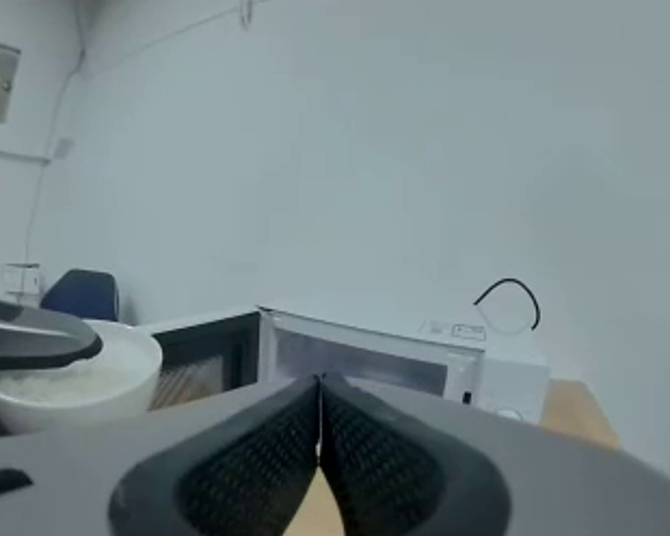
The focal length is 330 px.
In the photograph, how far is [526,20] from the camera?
28.91 inches

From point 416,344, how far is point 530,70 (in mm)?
877

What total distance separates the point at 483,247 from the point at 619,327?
450 millimetres

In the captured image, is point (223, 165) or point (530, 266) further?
point (223, 165)

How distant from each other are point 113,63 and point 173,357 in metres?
2.139

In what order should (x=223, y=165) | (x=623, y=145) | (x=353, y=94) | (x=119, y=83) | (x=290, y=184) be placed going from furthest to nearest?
(x=119, y=83) → (x=223, y=165) → (x=290, y=184) → (x=353, y=94) → (x=623, y=145)

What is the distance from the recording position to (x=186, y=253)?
1321mm

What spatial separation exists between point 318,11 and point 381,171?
69.6 cm

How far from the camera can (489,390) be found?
362mm

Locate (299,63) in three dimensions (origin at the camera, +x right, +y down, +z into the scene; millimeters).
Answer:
(-130, -747, 1044)

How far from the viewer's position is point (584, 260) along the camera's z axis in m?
0.770

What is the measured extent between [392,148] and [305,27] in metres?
0.617

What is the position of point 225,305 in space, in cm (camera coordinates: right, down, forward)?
(-42.7, 15.6, 125.7)

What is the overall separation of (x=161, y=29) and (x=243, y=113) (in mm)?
920

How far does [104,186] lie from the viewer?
157.0cm

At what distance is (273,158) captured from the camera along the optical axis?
1117 millimetres

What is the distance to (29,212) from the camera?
1.722 m

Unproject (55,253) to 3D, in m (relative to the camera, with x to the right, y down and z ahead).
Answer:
(-1.955, -0.026, 1.869)

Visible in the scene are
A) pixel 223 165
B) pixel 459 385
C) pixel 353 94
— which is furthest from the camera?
pixel 223 165

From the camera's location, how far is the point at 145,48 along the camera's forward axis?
140.2 cm

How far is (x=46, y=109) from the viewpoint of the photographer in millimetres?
1645

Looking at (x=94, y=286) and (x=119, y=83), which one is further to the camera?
(x=119, y=83)
